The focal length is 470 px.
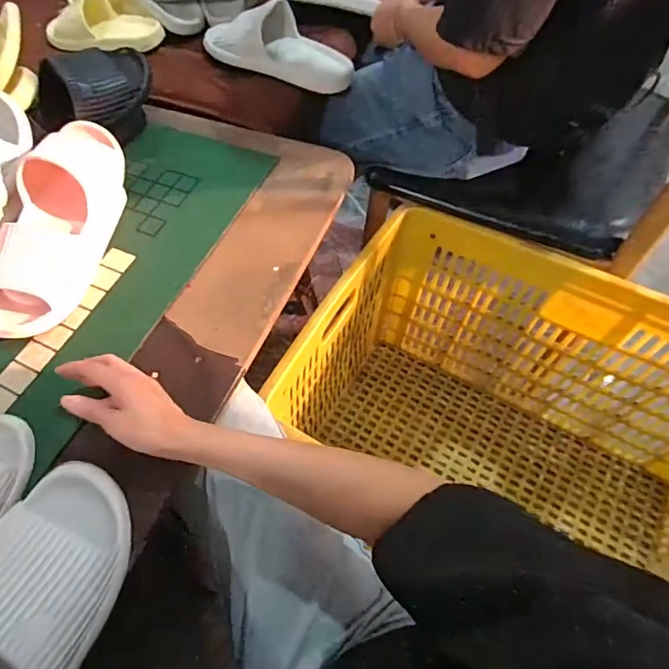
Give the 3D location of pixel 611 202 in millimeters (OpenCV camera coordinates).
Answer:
(505, -245, 971)

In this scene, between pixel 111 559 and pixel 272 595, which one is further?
pixel 272 595

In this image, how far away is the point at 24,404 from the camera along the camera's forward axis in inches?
18.02

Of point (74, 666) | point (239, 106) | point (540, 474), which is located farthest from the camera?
point (540, 474)

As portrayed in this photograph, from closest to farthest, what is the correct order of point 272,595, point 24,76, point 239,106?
1. point 272,595
2. point 24,76
3. point 239,106

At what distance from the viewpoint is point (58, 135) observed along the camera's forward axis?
0.563 m

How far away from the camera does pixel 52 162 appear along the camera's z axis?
51.6 cm

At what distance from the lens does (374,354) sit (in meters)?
1.101

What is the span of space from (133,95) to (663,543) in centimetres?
115.8

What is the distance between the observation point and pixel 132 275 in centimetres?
56.2

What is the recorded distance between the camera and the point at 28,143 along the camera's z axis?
54.5 cm

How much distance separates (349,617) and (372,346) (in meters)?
0.686

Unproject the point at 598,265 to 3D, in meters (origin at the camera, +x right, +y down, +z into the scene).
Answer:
(0.375, -0.098, 0.751)

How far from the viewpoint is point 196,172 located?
65.7 cm

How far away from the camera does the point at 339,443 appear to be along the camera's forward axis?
3.228 feet

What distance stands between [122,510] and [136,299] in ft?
0.901

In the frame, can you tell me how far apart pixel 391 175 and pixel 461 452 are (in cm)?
55.5

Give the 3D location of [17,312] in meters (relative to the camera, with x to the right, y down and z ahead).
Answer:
(-0.375, -0.027, 0.506)

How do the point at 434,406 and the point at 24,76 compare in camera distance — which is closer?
the point at 24,76

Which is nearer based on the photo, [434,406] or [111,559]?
[111,559]

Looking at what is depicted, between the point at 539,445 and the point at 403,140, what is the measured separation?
657 millimetres

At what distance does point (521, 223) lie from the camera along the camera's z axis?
2.577 feet

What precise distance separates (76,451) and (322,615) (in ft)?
0.942
